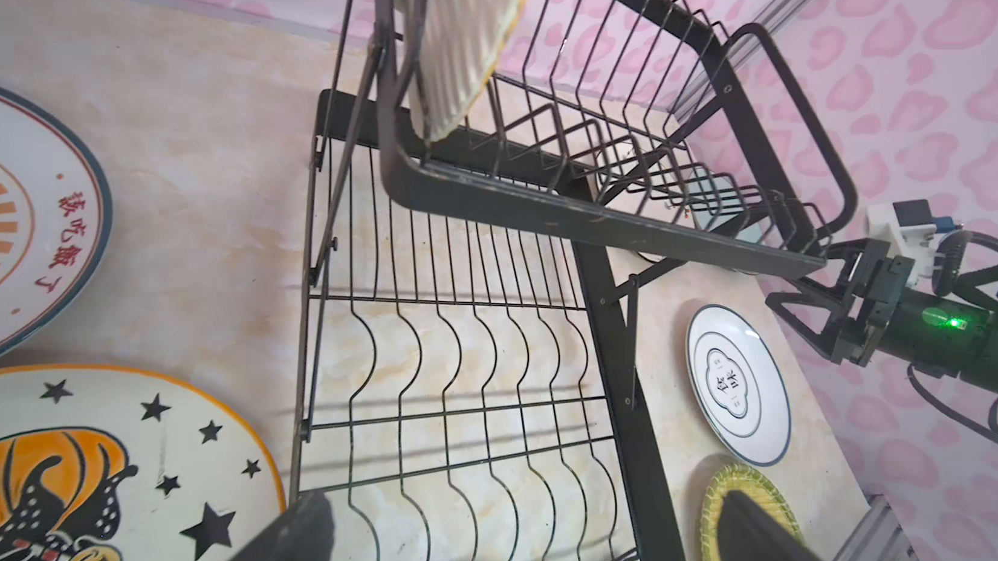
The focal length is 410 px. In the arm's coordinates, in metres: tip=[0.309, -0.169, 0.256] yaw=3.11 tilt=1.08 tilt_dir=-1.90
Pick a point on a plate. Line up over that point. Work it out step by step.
Plate: at (119, 485)
Where the gripper would land: (338, 535)
Gap right in the image ≈ -0.123 m
Gap up in the image ≈ 0.021 m
Image right, in the arm's axes = (cos(yaw), sin(yaw)) = (cos(3.11), sin(3.11)) = (-1.000, 0.032)
Image up, in the arm's axes = (-sin(yaw), cos(yaw)) = (-0.032, -1.000)
Move = gap right × image right + gap up × image up = -0.123 × (-1.000, 0.032) + 0.021 × (-0.032, -1.000) = (0.122, -0.025) m
Goal = tip + move = (0.309, -0.169) + (0.122, -0.025) = (0.431, -0.194) m
Distance to move = √(0.122² + (-0.025)²) = 0.125 m
Lined up before the move (within 0.02 m)? 0.125 ≥ 0.02, so no
